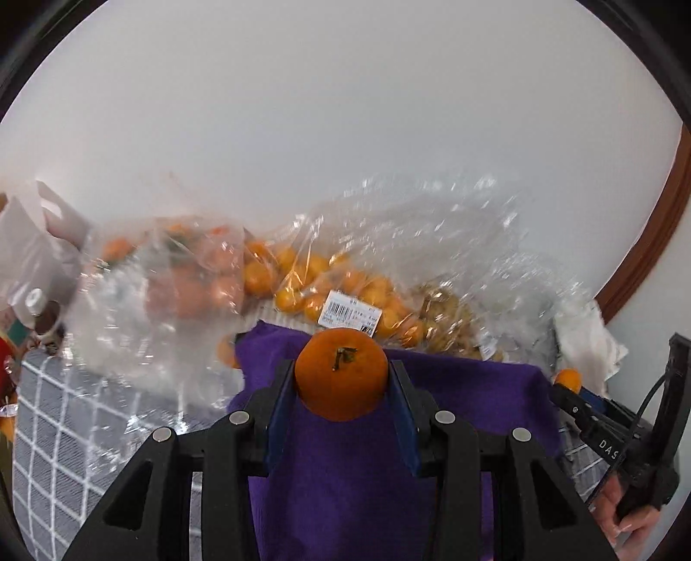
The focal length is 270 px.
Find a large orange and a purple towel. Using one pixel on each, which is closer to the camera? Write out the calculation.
Large orange: pixel (341, 369), depth ≈ 9.8 cm
Purple towel: pixel (339, 497), depth ≈ 16.6 cm
Comparison: 9.8 < 16.6
Closer: large orange
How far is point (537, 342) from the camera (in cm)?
34.1
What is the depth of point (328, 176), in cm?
26.8
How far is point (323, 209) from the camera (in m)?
0.254
